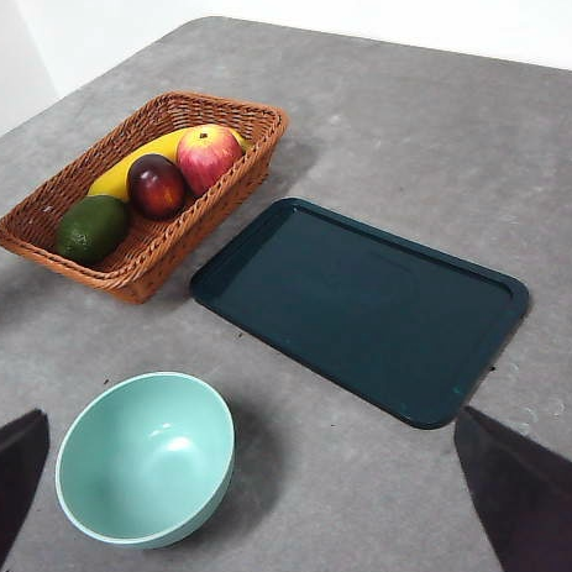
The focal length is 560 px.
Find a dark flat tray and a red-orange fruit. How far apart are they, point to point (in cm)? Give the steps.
Dark flat tray: at (360, 308), depth ≈ 47.9 cm
Red-orange fruit: at (208, 157), depth ≈ 56.8 cm
Gap across the image ≈ 20.5 cm
Depth gap = 56.8 - 47.9 = 8.9 cm
Straight-line distance = √(gap across the image² + depth gap²) = √(20.5² + 8.9²) = 22.3 cm
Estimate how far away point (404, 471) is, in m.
0.381
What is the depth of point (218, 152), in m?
0.568
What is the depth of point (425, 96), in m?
0.690
